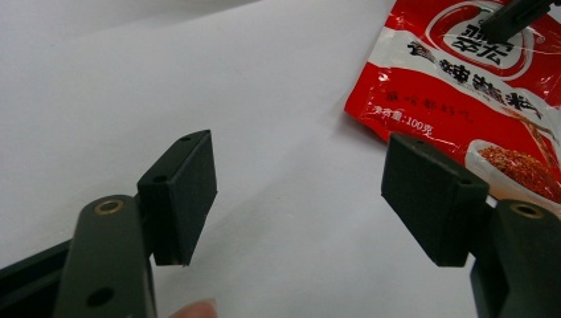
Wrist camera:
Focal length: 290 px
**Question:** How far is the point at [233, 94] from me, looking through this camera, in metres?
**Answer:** About 0.182 metres

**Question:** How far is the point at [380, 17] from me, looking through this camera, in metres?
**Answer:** About 0.267 metres

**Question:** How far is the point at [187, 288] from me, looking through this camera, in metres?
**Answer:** About 0.121 metres

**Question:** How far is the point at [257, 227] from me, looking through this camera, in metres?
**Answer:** About 0.141 metres

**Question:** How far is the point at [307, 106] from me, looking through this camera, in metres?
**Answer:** About 0.190 metres

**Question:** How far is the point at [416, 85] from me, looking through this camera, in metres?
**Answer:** About 0.193 metres

